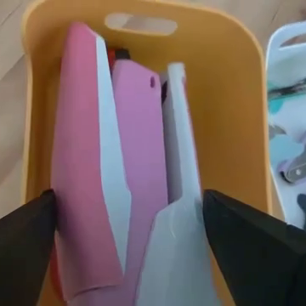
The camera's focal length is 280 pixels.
Q: Give the depth of the pink stapler at (90,170) relative to the camera.
A: About 98 millimetres.
Q: Which is at a greater distance from the camera, the point at (284,165) or the point at (15,44)?
A: The point at (284,165).
Q: Give the depth of the point at (194,245) relative to the camera.
A: About 100 millimetres.
Q: What distance is the point at (91,52) from the camera at?
A: About 132 millimetres.
Q: How far apart, point to point, are the point at (15,44) and the pink stapler at (90,170)?
A: About 168 millimetres.
